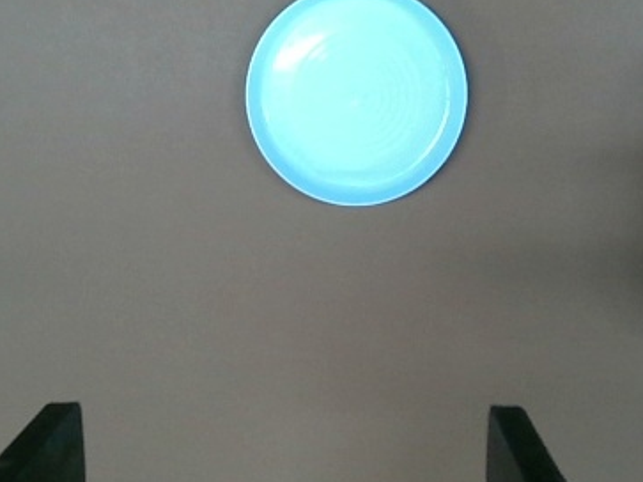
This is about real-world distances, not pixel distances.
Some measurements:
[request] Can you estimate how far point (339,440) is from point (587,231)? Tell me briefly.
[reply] Somewhere around 294 millimetres.
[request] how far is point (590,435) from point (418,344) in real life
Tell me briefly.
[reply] roughly 174 millimetres
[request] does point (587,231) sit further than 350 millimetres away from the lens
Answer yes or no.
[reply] yes
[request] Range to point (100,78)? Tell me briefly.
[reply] Approximately 604 millimetres.
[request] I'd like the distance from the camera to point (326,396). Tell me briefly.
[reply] Estimated at 646 millimetres.
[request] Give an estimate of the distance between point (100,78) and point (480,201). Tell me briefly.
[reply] The distance is about 353 millimetres.
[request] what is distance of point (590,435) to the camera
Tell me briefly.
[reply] It's roughly 626 millimetres from the lens.
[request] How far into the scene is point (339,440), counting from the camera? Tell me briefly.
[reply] I'd say 654 millimetres.
